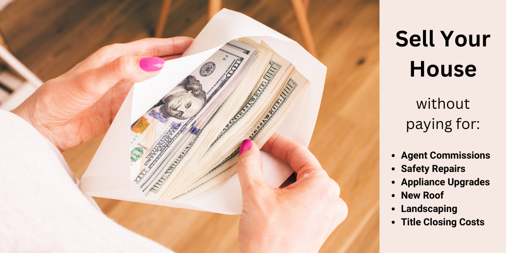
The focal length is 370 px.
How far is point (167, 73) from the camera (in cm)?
27.9
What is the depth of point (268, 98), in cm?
31.6
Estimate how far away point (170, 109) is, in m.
0.311
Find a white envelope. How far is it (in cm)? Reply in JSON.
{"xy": [174, 71], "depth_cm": 28.0}
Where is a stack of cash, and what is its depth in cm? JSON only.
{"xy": [212, 120], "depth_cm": 31.2}
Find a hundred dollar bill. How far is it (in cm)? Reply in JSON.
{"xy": [181, 111], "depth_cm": 31.0}
